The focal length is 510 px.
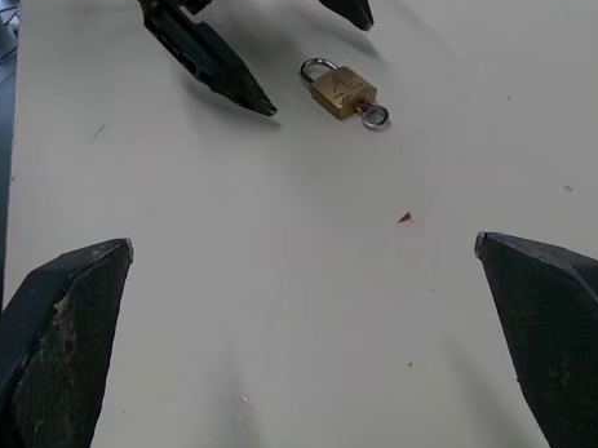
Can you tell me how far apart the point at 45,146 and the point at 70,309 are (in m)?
0.19

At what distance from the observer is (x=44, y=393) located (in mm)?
63

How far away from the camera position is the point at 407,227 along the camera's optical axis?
0.20m

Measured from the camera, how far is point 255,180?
216mm

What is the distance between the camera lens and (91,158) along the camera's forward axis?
22.6 cm

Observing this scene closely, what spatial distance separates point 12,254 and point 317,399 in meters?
0.14

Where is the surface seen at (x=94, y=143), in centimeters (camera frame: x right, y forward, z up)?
(-9.6, 23.1, 3.8)

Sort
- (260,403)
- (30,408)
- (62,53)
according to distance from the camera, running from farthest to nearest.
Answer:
(62,53) > (260,403) > (30,408)

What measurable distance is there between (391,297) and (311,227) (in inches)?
1.62

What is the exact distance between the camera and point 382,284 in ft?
0.61

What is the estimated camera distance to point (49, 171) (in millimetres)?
223

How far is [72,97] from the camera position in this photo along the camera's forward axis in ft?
0.82

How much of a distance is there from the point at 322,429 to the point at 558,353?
95mm

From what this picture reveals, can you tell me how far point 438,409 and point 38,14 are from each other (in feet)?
0.99

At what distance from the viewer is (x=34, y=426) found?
0.06 m

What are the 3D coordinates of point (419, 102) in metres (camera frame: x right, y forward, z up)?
(0.055, 0.238, 0.056)

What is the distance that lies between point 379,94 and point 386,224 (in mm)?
74

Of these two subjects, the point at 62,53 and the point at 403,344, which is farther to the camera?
the point at 62,53

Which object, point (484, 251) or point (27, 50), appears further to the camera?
point (27, 50)

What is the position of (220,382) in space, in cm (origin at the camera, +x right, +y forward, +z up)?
(-2.6, 16.8, -5.3)

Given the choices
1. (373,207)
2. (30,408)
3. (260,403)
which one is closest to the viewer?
(30,408)

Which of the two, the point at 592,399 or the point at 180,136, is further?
the point at 180,136

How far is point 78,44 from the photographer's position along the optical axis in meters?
0.27
